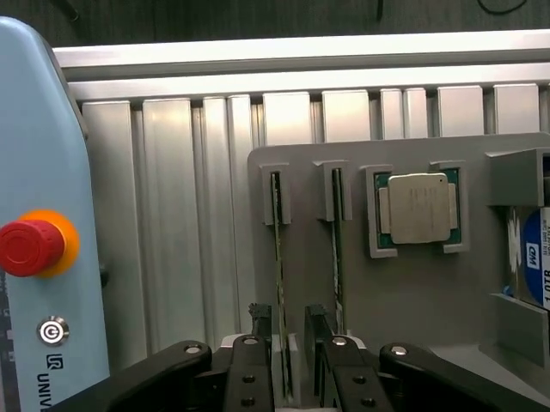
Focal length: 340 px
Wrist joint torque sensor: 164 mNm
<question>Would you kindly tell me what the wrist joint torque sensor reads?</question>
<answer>The wrist joint torque sensor reads 164 mNm.</answer>
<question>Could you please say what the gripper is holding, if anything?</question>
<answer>Nothing, as far as I can see.</answer>
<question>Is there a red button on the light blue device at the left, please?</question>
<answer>Yes, there is a red button on the light blue device.</answer>
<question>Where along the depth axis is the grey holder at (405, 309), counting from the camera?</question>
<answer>Roughly 22.5 cm from the viewpoint.</answer>
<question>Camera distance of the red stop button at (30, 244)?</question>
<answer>Estimated at 16.6 cm.</answer>
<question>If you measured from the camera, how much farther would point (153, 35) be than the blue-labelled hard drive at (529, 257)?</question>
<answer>84.7 cm farther.</answer>
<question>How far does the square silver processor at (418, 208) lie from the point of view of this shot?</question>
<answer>I'd estimate 20.9 cm.</answer>
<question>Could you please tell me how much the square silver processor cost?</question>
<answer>I'm sorry, but I can't tell its price from a photo.</answer>
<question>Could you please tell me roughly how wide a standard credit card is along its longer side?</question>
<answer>A standard credit card is about 8.6 centimetres along its longer side.</answer>
